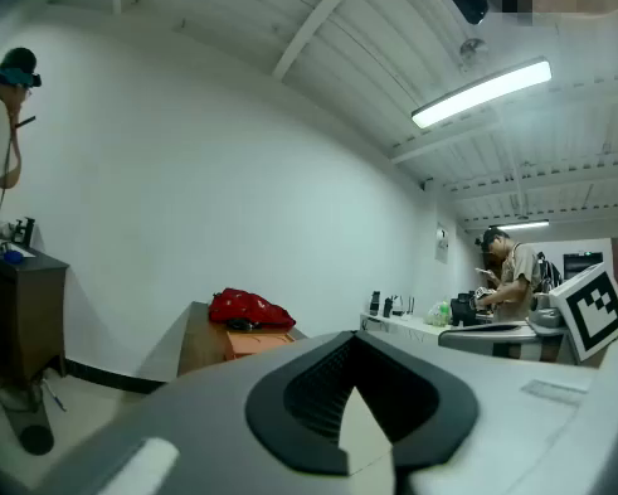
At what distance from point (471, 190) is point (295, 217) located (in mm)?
3010

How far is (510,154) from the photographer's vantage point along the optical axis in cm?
119.7

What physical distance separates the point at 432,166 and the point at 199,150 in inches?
109.33

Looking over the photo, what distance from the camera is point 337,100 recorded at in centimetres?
164.7

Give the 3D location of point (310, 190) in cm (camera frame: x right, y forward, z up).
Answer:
(0.3, 157.8, 48.0)

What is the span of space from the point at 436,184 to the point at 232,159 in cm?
282.4

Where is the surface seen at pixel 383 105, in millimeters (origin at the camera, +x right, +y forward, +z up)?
(701, 1550, 1464)

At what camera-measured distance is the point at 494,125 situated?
105.5 cm

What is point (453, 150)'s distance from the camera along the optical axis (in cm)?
178.3

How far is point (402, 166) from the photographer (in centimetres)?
232.5

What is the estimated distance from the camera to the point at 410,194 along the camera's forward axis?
2.399 m

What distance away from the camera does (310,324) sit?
5.081 feet

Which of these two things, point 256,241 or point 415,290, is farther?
point 415,290

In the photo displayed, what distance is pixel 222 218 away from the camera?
4.104 feet

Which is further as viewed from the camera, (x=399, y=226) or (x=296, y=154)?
(x=399, y=226)

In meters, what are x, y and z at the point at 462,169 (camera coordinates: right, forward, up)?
(2.153, 2.038, 1.138)

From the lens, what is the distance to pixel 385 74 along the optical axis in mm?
1218

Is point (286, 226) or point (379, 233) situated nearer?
point (286, 226)

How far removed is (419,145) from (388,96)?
0.710 m

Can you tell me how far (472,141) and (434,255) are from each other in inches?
62.27

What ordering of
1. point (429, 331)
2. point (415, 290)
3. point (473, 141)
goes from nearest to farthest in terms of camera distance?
point (429, 331) < point (473, 141) < point (415, 290)

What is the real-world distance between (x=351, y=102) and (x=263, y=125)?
3.232ft

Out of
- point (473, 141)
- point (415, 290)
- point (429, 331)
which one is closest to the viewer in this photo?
point (429, 331)
